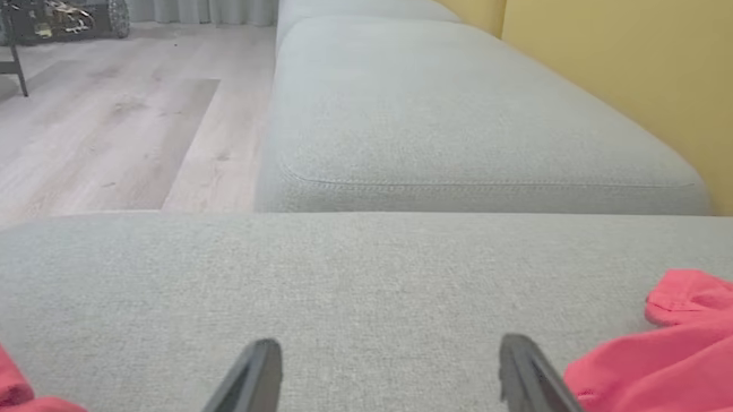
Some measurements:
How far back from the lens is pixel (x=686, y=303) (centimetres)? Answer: ~28.4 cm
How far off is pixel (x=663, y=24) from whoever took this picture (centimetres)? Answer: ~88.6 cm
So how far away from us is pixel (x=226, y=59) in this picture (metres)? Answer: ~2.761 m
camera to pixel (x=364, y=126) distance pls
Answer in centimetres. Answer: ~70.9 cm
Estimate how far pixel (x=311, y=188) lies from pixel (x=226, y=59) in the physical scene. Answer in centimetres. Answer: ~230.9 cm
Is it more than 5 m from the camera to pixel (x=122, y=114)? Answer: no
